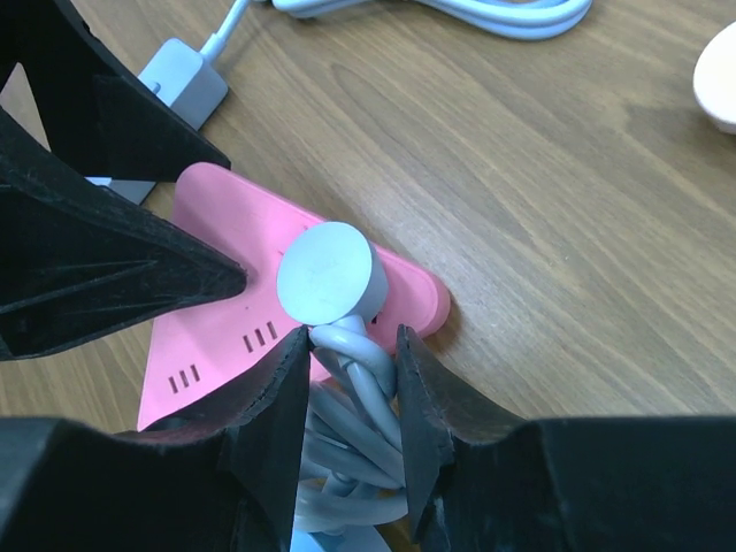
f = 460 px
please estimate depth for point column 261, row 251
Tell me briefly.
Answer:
The camera sees point column 261, row 251 at a depth of 19.3 cm.
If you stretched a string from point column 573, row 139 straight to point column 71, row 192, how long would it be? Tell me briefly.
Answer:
The estimated distance from point column 71, row 192 to point column 573, row 139 is 19.0 cm.
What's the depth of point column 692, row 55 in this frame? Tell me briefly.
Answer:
The distance from the camera to point column 692, row 55 is 18.8 cm.
